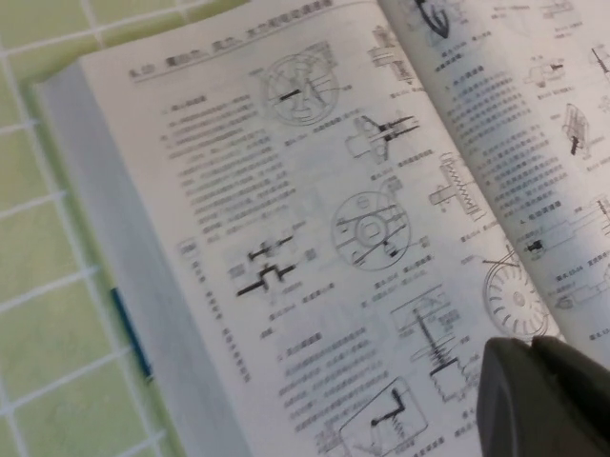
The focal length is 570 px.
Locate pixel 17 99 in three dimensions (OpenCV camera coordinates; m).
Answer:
(-0.149, -0.072, 0.304)

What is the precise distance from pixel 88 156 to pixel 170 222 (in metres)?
0.06

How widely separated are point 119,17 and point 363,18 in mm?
140

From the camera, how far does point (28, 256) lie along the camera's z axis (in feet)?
0.93

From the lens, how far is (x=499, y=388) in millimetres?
98

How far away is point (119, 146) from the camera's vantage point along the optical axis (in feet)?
0.97

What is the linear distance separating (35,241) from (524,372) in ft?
0.86

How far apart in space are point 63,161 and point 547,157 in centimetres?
25.9

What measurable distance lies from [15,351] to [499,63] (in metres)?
0.30

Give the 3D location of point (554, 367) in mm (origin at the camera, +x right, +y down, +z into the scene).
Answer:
(39, 20, 89)

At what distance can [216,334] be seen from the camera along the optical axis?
0.902ft

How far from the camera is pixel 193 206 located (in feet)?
0.94

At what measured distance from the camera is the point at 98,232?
29.3 centimetres

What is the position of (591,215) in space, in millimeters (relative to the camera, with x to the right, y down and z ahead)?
(156, -11, 313)

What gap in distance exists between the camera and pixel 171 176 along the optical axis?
292 millimetres

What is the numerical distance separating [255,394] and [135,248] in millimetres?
94

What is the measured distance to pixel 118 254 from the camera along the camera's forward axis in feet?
0.95

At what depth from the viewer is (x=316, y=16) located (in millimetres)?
337
